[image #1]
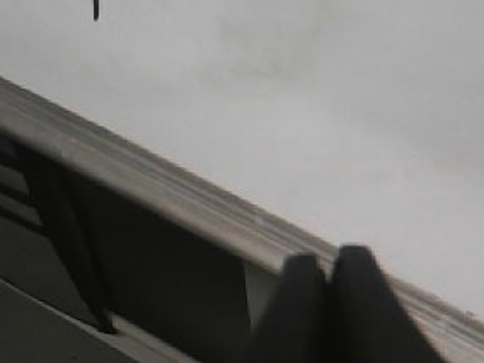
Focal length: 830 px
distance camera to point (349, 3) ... 10.7 in
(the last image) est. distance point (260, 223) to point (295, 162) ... 1.1 in
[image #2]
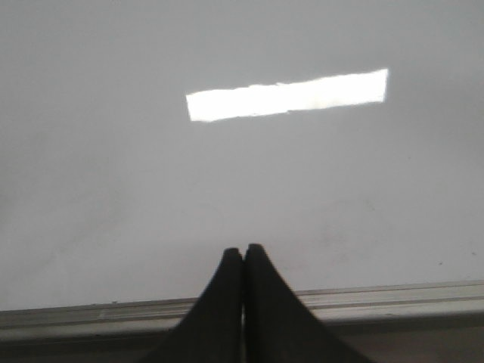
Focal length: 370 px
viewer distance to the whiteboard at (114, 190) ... 10.5 in
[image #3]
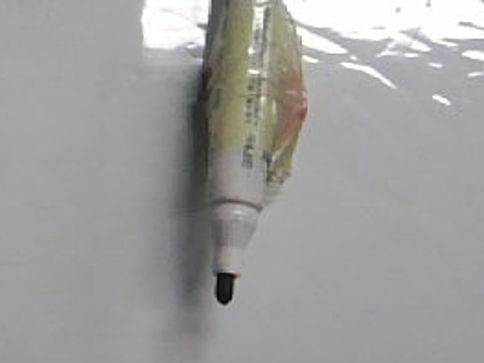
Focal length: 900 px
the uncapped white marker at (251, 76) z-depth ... 9.9 in
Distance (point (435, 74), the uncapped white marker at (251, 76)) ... 2.7 in
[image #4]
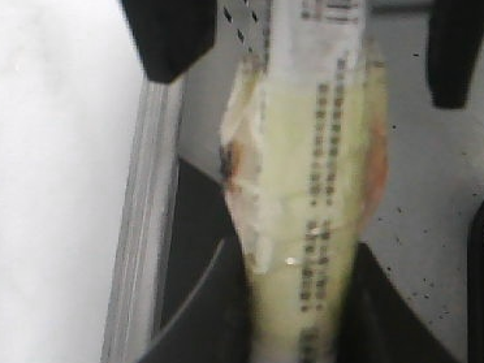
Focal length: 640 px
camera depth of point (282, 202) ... 3.7 in
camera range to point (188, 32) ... 3.9 in
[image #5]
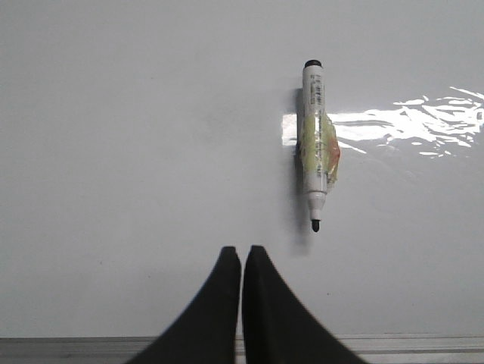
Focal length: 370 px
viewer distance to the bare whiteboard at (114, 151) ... 11.7 in
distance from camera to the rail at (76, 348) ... 9.8 in
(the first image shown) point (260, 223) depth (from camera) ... 12.1 in
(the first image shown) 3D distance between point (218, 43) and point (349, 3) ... 2.0 in
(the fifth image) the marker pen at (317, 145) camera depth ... 10.2 in
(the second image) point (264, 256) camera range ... 4.2 in
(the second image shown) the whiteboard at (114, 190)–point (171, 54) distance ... 4.5 in
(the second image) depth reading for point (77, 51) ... 11.7 in
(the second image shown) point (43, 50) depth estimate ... 11.8 in
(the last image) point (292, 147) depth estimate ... 11.5 in
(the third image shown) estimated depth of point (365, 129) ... 11.2 in
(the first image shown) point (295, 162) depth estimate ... 11.7 in
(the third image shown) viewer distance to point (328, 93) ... 11.2 in
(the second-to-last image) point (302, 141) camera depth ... 3.6 in
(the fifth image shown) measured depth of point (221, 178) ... 11.2 in
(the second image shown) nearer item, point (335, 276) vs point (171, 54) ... point (335, 276)
